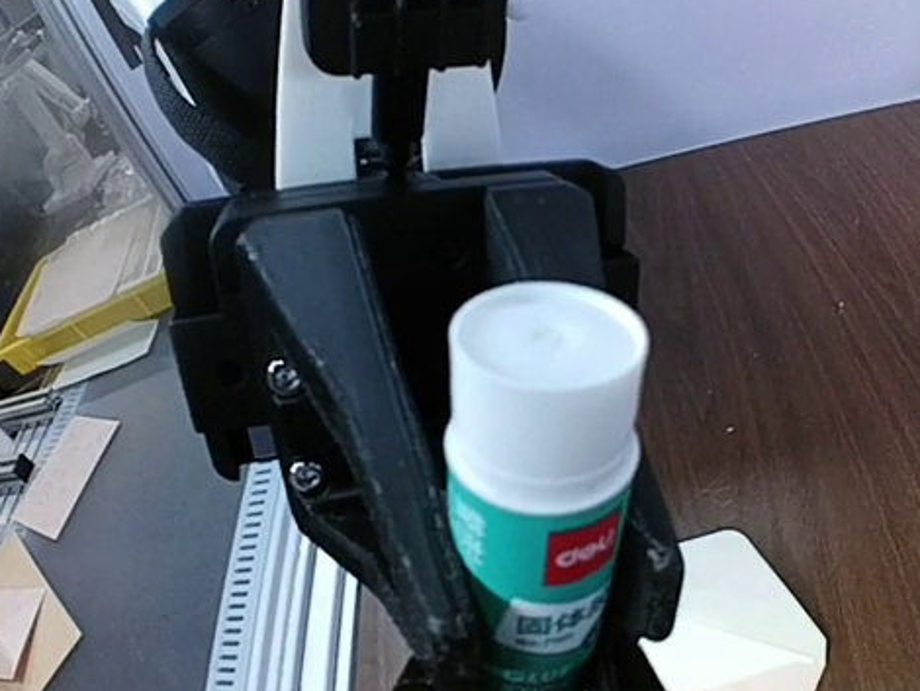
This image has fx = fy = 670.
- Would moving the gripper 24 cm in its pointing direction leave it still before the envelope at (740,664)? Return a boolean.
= False
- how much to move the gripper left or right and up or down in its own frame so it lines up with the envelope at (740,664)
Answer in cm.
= 13.4 right and 25.0 down
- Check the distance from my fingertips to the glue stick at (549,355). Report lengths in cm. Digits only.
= 5.8
